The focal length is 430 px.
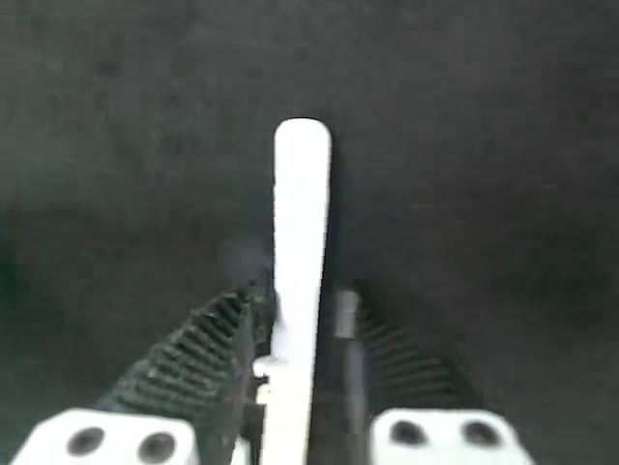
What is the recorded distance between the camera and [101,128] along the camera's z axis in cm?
10.6

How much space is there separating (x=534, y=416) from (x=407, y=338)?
63 mm

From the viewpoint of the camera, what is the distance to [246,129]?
0.10 meters

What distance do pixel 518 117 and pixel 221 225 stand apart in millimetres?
77

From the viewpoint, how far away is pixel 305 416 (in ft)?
0.47

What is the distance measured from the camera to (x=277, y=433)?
14.4cm

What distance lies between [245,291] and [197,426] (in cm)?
4.2

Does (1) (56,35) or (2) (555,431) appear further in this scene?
(2) (555,431)

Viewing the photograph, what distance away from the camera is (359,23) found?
0.09 meters

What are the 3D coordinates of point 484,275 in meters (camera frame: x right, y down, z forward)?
(0.044, 0.011, 0.116)

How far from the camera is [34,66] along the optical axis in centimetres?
10.0

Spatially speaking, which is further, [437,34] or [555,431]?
[555,431]

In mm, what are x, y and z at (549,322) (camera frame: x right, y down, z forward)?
(64, 25, 121)

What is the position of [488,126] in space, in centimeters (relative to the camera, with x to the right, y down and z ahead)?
(4.0, -2.5, 10.1)

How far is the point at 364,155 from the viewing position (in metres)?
0.10

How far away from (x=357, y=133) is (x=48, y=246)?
0.09 m

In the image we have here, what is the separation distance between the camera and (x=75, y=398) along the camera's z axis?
0.14m

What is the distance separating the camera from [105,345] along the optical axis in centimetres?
13.2

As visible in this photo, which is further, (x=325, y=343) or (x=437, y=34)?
(x=325, y=343)

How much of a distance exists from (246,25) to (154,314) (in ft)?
0.27
